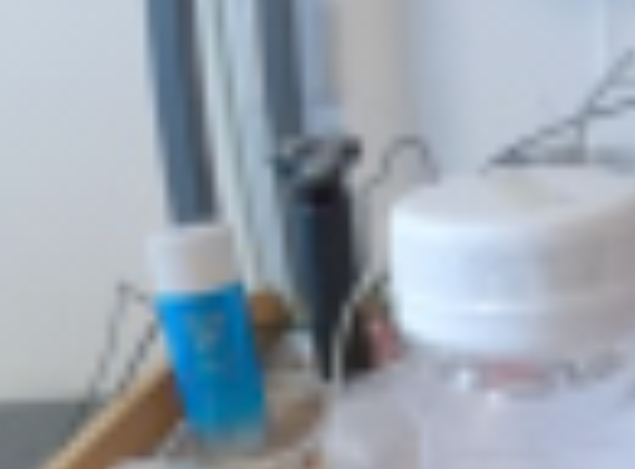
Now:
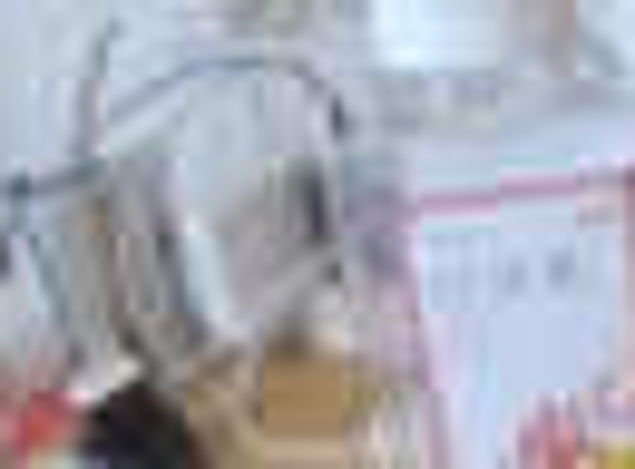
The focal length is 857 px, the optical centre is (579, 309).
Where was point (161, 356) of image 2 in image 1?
hidden
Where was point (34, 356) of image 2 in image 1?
hidden
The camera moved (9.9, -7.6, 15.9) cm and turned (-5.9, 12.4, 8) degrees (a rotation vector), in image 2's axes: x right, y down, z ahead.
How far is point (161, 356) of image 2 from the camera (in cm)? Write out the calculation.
Same point in image 1: hidden, so can't triangulate
Depth by eye ≈ 37.2 cm
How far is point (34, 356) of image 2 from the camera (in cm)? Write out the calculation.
Same point in image 1: hidden, so can't triangulate
Depth by eye ≈ 41.0 cm
